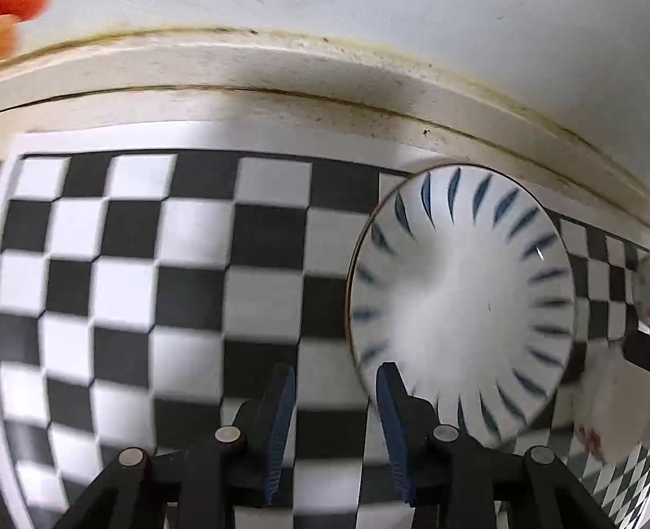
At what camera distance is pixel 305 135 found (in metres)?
0.191

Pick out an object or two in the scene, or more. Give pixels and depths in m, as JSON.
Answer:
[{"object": "cream ledge", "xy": [278, 68], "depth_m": 0.171}, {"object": "black-and-white checkered mat", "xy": [144, 271], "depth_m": 0.165}]

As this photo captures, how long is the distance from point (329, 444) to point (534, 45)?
0.258 meters

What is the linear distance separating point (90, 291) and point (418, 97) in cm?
23.3

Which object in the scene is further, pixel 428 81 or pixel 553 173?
pixel 553 173

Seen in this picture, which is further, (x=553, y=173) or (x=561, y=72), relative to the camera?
(x=553, y=173)

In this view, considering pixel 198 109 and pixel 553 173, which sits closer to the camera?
pixel 198 109

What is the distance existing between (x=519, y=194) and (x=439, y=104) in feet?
0.279

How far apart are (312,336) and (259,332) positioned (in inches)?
1.15

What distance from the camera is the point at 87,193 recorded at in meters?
0.163

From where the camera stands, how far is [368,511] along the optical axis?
0.168 m

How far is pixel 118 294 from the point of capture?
16.1cm

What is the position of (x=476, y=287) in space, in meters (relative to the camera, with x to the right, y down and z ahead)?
(0.099, 0.014, 0.198)

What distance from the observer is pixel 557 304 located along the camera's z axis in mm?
204

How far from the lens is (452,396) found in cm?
18.7

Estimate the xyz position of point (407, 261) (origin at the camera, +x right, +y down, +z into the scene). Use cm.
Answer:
(4.9, -0.2, 19.1)

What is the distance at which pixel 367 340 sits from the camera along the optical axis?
0.176 metres

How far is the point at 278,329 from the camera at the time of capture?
0.174 metres
